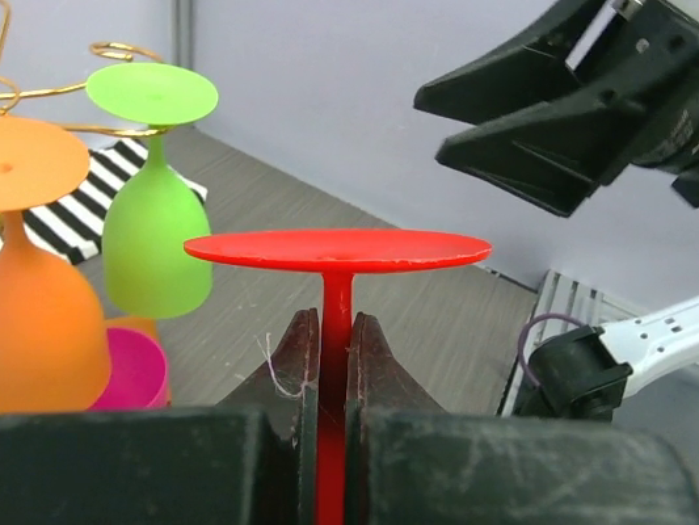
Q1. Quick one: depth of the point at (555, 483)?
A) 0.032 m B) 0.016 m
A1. A)

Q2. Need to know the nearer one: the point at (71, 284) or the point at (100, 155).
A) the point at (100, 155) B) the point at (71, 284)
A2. B)

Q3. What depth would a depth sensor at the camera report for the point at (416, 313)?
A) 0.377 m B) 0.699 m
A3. B)

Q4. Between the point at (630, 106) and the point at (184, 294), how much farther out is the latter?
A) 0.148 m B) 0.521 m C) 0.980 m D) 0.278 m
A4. A)

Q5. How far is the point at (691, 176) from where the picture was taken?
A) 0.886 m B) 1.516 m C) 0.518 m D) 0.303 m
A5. D)

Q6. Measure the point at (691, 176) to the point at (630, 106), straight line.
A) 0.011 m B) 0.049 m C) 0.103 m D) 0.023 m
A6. C)

